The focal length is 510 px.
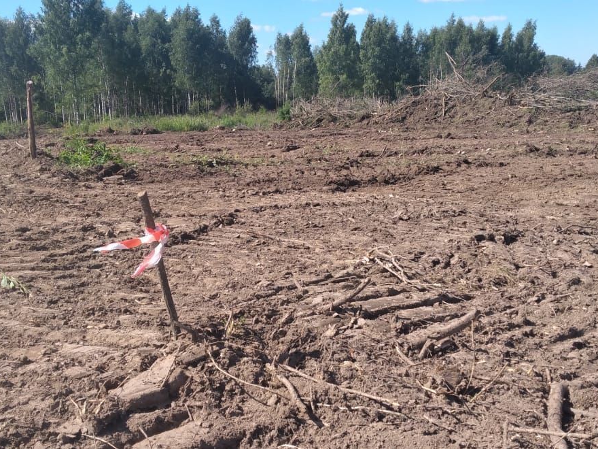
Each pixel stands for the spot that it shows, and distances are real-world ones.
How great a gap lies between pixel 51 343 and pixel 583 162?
34.0ft

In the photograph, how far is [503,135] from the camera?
15217 mm

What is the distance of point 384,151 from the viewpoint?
12.3 meters

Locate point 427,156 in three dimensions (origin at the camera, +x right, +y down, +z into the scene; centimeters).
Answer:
(299, -159, 1182)

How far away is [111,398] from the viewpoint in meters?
2.96

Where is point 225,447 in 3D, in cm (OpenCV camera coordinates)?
(-40, 121, 275)

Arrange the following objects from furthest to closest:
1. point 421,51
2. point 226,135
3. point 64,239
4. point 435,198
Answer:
point 421,51 → point 226,135 → point 435,198 → point 64,239

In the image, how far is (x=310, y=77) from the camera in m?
47.5

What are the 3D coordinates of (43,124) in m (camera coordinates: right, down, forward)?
(-16.81, -6.60, 33.48)

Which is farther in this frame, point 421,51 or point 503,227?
point 421,51

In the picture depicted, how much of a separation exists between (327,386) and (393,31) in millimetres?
43201

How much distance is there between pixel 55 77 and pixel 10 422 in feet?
99.9

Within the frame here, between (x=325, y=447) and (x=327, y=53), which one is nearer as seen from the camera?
(x=325, y=447)

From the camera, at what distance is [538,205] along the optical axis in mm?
7575

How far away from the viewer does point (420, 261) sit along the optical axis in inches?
207

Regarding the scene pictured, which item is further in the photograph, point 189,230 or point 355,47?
point 355,47

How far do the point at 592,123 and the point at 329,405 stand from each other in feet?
52.9

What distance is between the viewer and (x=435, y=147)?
1253cm

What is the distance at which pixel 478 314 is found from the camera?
415 centimetres

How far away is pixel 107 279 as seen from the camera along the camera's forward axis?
4.87 m

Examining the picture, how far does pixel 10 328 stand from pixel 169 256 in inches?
76.1

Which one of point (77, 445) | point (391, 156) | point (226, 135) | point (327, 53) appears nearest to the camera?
point (77, 445)

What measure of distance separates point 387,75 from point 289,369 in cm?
4007
